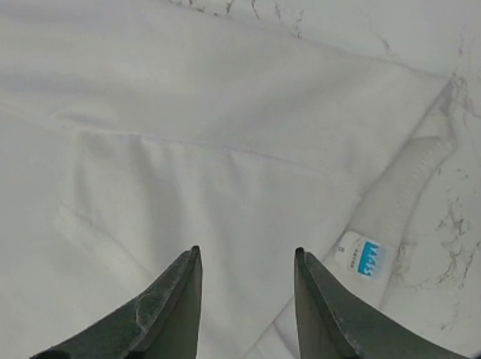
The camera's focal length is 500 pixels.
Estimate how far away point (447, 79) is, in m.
0.321
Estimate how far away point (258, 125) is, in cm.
31.3
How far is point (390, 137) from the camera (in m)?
0.317
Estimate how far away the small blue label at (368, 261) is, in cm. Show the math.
Real size ≈ 2.0 cm
Endpoints: (365, 275), (373, 244)
Size in pixels = √((373 − 365)² + (275 − 244)²) = 32 px
Distance from the camera = focal length × real size / size in pixels = 500 × 2.0 / 32 = 31.2 cm
